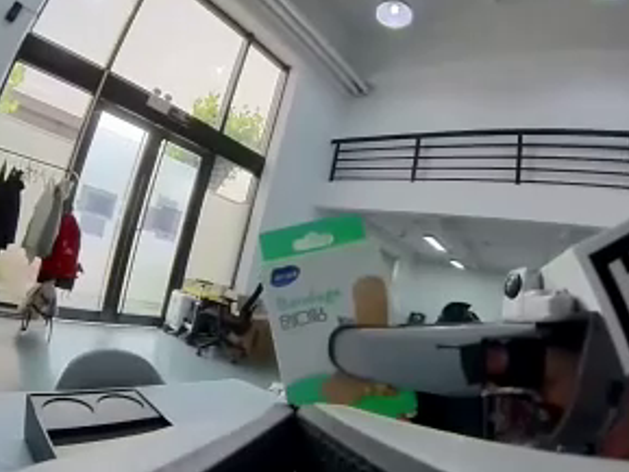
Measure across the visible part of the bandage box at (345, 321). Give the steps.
Actual size: about 7.1 cm
Edge pixels: (272, 338), (389, 311)
Size in the image = sqrt((389 - 272)^2 + (338 - 311)^2) = 120 px
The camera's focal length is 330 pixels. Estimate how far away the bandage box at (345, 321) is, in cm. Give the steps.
Depth = focal length * actual size / size in the image = 330 * 7.1 / 120 = 19.5 cm
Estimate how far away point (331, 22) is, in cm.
522.9
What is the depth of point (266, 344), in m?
4.18
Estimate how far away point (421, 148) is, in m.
4.93
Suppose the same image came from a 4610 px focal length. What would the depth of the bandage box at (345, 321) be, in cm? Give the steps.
Depth = focal length * actual size / size in the image = 4610 * 7.1 / 120 = 272.8 cm
